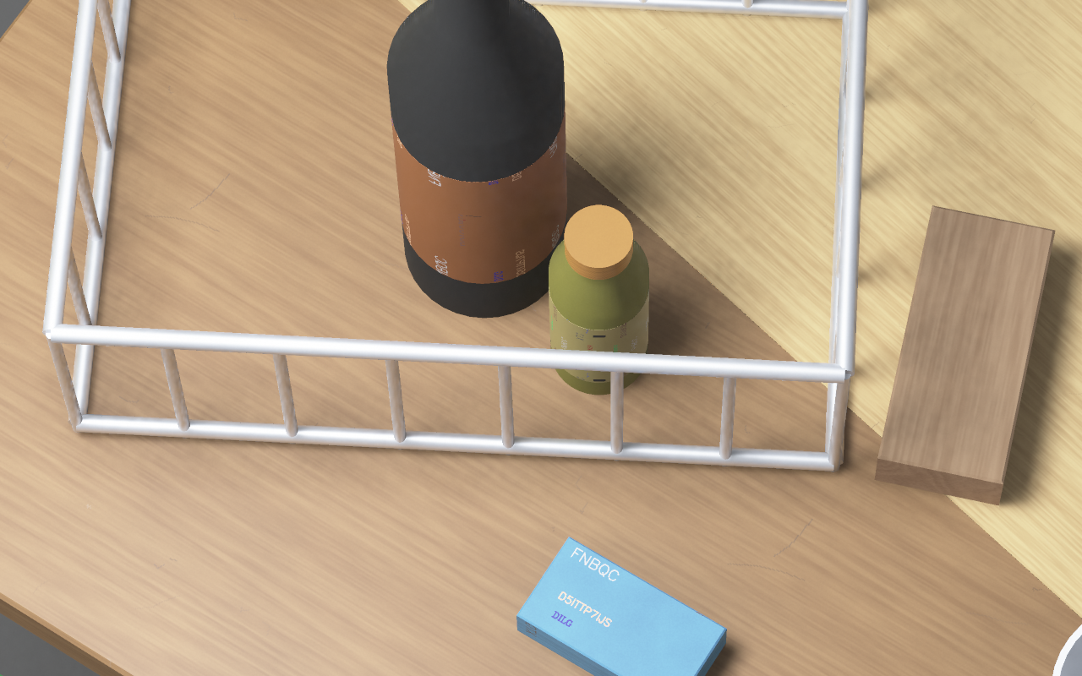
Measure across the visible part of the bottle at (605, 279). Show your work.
Physical size ≈ 4.4 cm
Opposite edges: (549, 279), (648, 279)
Apparent size = 648 - 549 = 99 px
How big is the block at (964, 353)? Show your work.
Physical size ≈ 13.1 cm
Opposite edges: (936, 491), (992, 218)
Apparent size = √((992 - 936)² + (491 - 218)²) = 279 px
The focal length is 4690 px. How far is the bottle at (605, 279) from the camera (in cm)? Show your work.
Distance = focal length × physical size / apparent size = 4690 × 4.4 / 99 = 208.4 cm
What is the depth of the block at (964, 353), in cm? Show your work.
Distance = focal length × physical size / apparent size = 4690 × 13.1 / 279 = 220.2 cm
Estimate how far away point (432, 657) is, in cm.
210.2
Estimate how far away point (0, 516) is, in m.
2.131
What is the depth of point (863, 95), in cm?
208.1
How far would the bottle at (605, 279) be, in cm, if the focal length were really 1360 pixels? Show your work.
Distance = focal length × physical size / apparent size = 1360 × 4.4 / 99 = 60.4 cm
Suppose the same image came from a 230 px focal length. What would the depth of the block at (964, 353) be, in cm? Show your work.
Distance = focal length × physical size / apparent size = 230 × 13.1 / 279 = 10.8 cm
